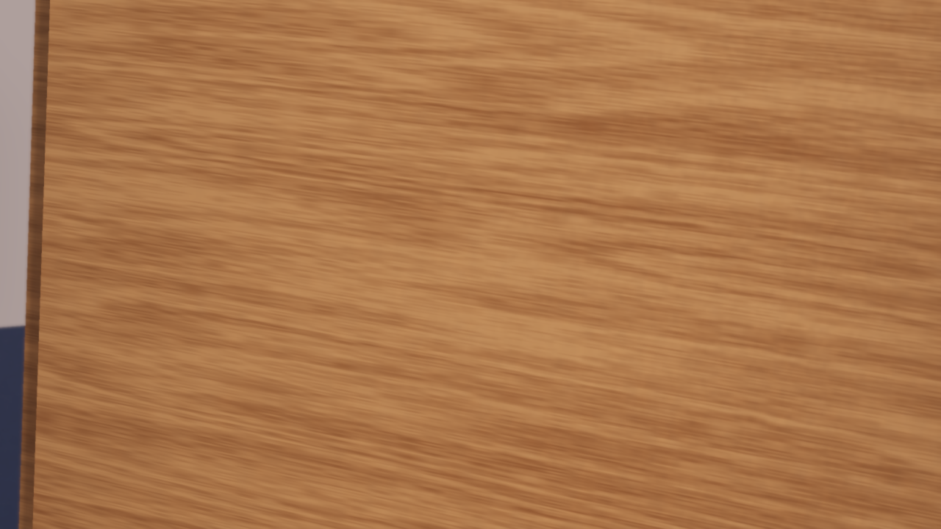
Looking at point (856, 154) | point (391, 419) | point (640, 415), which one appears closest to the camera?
point (856, 154)

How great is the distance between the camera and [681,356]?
0.322 meters

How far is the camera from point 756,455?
319 mm

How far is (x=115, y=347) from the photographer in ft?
1.233

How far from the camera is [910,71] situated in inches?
11.71

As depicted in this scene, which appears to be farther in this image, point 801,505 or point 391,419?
point 391,419

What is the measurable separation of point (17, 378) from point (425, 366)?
429.6 centimetres

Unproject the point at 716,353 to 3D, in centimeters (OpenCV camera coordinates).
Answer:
(4.8, 1.8, 31.9)

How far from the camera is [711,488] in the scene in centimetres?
32.3

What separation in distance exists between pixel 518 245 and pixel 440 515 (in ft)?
0.203

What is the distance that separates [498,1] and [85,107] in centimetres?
10.4

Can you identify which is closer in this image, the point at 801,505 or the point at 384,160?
the point at 801,505

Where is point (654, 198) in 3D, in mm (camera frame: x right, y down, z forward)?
(36, -13, 320)

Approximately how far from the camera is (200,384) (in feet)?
1.208

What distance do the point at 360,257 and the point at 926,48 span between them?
0.125 m

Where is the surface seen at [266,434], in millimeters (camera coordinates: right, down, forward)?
(-46, 38, 363)

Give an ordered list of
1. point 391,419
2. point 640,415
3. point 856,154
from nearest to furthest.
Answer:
point 856,154 → point 640,415 → point 391,419

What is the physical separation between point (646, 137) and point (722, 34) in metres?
0.025

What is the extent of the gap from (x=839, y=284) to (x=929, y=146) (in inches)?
1.22

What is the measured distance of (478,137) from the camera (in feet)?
1.092

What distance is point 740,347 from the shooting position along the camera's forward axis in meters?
0.317

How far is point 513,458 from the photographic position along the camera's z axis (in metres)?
0.340

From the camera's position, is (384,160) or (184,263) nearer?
(384,160)
